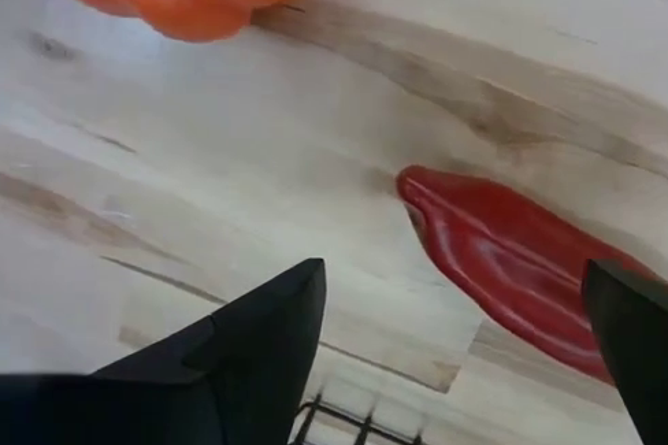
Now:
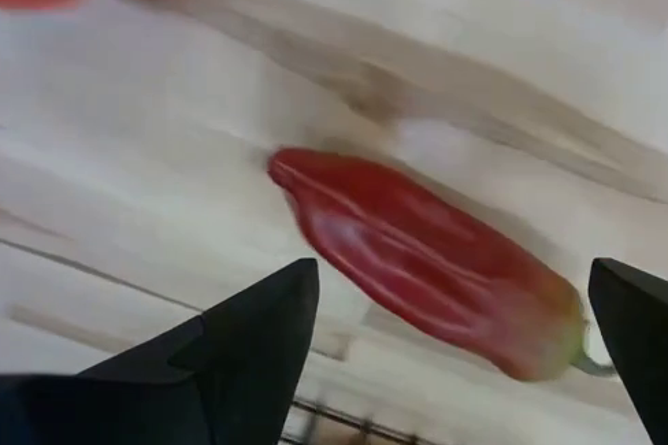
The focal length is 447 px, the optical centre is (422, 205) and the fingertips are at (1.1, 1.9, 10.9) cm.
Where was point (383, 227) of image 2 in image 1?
[514, 248]
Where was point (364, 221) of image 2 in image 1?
[494, 241]
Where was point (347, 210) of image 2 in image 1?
[476, 230]
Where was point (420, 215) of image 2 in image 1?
[552, 236]
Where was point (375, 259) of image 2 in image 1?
[505, 280]
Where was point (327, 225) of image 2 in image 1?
[456, 245]
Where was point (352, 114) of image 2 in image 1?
[471, 135]
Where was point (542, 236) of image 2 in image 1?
out of view
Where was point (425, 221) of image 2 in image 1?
[557, 242]
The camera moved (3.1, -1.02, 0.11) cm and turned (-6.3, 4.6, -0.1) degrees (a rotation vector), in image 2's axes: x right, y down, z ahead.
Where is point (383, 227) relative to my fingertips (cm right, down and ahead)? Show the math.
Match in image 1: (514, 248)
Lens distortion: small
Corrected for the turn = (514, 248) rotated by (6.3, -4.6, 0.1) degrees = (477, 199)
Shift in x = 477 - 383 = 94 px
Pixels from centre = 477 - 422 = 55 px
Depth = (focal length * move right - pixels from centre * move ahead) / shift = (447 * 3.1 - 55 * 0.11) / 94 = (1385.7 - 6.05) / 94 = 1379.65 / 94 = 14.7 cm
Right of the camera = (x - centre x) * depth / focal length = (383 - 422) * 14.7 / 447 = -1.3 cm
Down from the camera = (y - centre y) * depth / focal length = (227 - 205) * 14.7 / 447 = 0.7 cm
Offset = (right, down, depth) - fingertips = (-1.3, 0.7, 14.7) - (1.1, 1.9, 10.9) = (-2.4, -1.2, 3.8) cm
Between the fingers? no
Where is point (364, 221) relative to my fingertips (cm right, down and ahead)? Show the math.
Match in image 1: (494, 241)
Lens distortion: small
Corrected for the turn = (494, 241) rotated by (6.3, -4.6, 0.1) degrees = (457, 192)
Shift in x = 457 - 364 = 93 px
Pixels from centre = 457 - 422 = 35 px
Depth = (focal length * move right - pixels from centre * move ahead) / shift = (447 * 3.1 - 35 * 0.11) / 93 = (1385.7 - 3.85) / 93 = 1381.85 / 93 = 14.9 cm
Right of the camera = (x - centre x) * depth / focal length = (364 - 422) * 14.9 / 447 = -1.9 cm
Down from the camera = (y - centre y) * depth / focal length = (221 - 205) * 14.9 / 447 = 0.5 cm
Offset = (right, down, depth) - fingertips = (-1.9, 0.5, 14.9) - (1.1, 1.9, 10.9) = (-3.0, -1.4, 4.0) cm
Between the fingers? no
